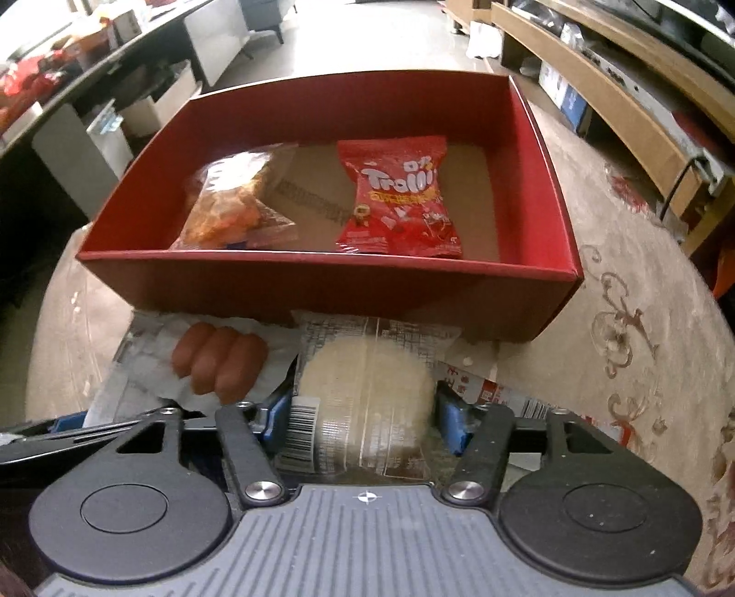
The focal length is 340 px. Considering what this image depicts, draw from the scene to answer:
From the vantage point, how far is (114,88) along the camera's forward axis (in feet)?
1.746

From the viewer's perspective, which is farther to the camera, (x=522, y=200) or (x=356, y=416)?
(x=522, y=200)

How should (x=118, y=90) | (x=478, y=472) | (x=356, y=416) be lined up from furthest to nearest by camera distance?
1. (x=118, y=90)
2. (x=356, y=416)
3. (x=478, y=472)

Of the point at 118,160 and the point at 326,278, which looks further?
the point at 118,160

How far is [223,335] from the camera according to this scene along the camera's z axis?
18.0 cm

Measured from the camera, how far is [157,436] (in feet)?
0.244

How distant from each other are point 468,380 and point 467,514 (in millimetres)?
122

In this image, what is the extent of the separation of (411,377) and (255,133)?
10.14 inches

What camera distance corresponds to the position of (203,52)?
0.743 m

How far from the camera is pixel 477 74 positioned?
0.199 meters

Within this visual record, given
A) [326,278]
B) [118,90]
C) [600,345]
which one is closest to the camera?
[326,278]

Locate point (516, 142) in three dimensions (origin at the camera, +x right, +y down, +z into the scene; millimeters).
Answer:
(99, -111, 193)

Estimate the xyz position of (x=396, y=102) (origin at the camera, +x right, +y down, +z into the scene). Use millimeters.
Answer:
(23, -161, 231)

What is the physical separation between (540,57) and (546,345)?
560 mm

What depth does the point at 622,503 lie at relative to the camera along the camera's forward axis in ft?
0.139

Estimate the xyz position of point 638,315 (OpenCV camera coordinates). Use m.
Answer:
(0.178, 0.004, 0.173)

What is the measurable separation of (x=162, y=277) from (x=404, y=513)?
0.172 m

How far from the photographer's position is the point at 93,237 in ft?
0.563

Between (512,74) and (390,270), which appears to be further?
(512,74)

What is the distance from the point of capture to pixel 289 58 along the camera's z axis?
112.4 cm

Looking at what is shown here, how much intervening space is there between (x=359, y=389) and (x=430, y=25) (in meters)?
1.852

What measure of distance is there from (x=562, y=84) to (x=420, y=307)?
0.678 m

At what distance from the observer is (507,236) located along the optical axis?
0.663 feet
